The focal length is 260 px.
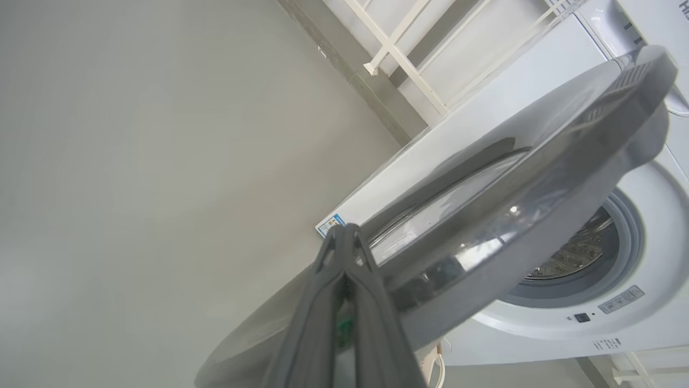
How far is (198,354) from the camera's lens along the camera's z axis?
0.521 m
